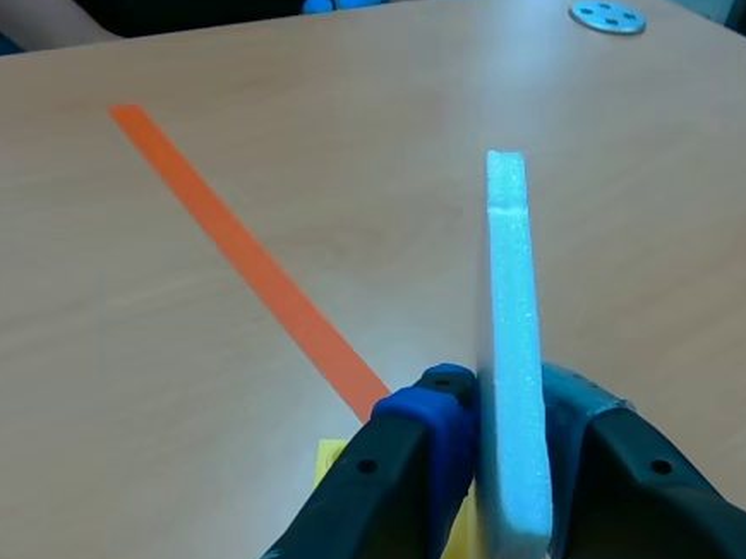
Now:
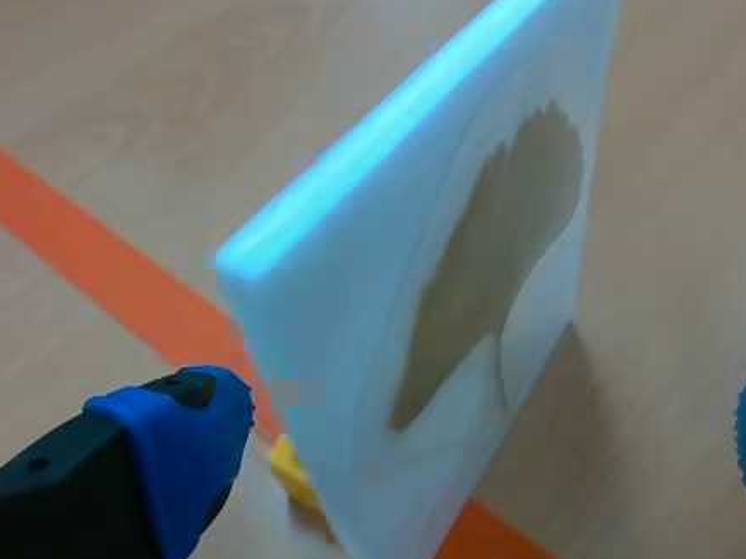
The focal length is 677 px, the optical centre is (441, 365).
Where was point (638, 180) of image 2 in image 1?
[640, 378]
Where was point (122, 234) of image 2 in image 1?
[324, 315]
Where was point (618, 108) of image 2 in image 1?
[638, 332]
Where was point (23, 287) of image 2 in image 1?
[260, 328]
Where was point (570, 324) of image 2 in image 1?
hidden
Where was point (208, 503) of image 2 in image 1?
on the gripper
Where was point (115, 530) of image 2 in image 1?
on the gripper
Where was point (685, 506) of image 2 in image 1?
out of view
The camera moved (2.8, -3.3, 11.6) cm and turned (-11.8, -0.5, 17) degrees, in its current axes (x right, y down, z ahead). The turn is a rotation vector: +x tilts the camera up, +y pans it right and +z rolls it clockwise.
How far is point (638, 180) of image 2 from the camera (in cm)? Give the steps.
Same point in image 1: (640, 378)
Lens distortion: small
Corrected for the turn = (640, 378) rotated by (11.8, 0.5, -17) degrees = (626, 177)
Disparity in x = 626 - 638 = -12 px
Pixels from centre = 626 - 441 = 185 px
Depth = (focal length · move right - pixels from centre · move ahead) / disparity = (677 · 2.8 - 185 · 11.6) / (-12) = (1895.6 - 2146) / (-12) = -250.4 / (-12) = 20.9 cm
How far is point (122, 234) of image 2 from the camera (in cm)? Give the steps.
Same point in image 1: (324, 315)
Lens distortion: small
Corrected for the turn = (324, 315) rotated by (11.8, 0.5, -17) degrees = (296, 210)
Disparity in x = 296 - 122 = 174 px
Pixels from centre = 296 - 441 = -145 px
Depth = (focal length · move right - pixels from centre · move ahead) / disparity = (677 · 2.8 - (-145) · 11.6) / 174 = (1895.6 - (-1682)) / 174 = 3577.6 / 174 = 20.6 cm
